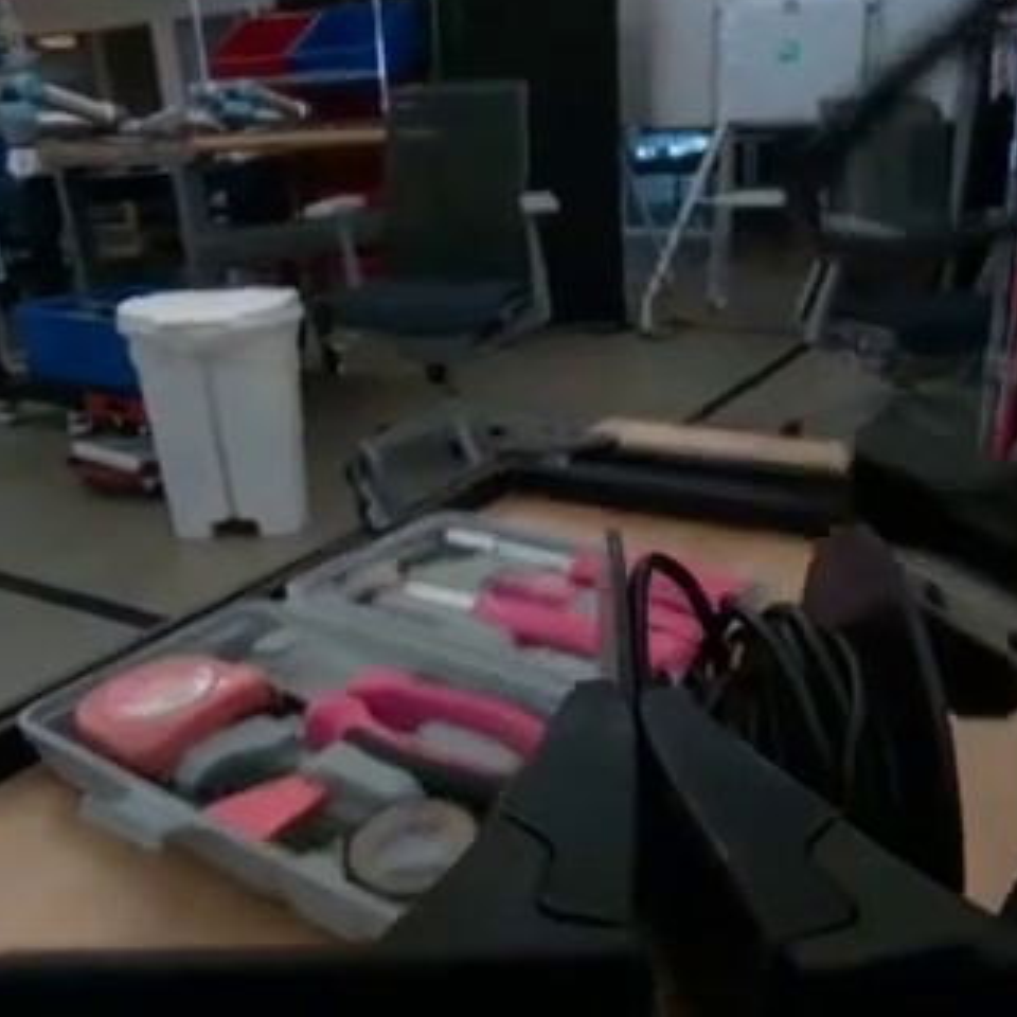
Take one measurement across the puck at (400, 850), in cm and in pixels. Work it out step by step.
True size ≈ 3.6 cm
Edge pixels: (366, 885), (447, 804)
Apparent size = √((447 − 366)² + (885 − 804)²) = 115 px
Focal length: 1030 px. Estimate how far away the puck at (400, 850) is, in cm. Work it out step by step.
Distance from the camera = focal length × true size / apparent size = 1030 × 3.6 / 115 = 32.2 cm
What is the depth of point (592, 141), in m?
4.001
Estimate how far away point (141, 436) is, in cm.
305.6
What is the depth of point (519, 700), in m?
0.385
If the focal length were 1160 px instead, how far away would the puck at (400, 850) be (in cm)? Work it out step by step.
Distance from the camera = focal length × true size / apparent size = 1160 × 3.6 / 115 = 36.3 cm
